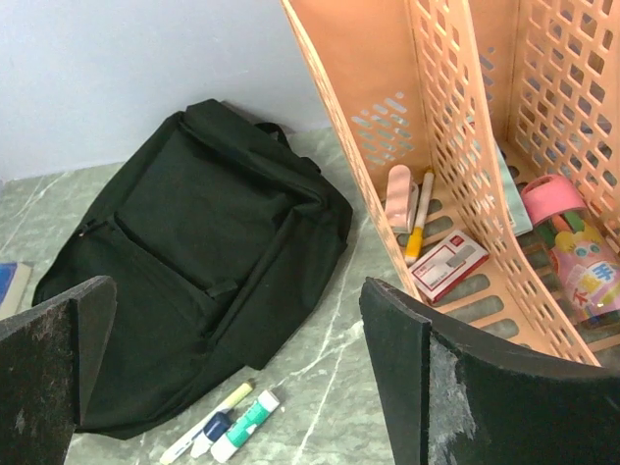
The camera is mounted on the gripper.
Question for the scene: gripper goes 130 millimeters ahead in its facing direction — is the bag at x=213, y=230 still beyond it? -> Yes
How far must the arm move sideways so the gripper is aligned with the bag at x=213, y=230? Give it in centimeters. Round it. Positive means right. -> -4
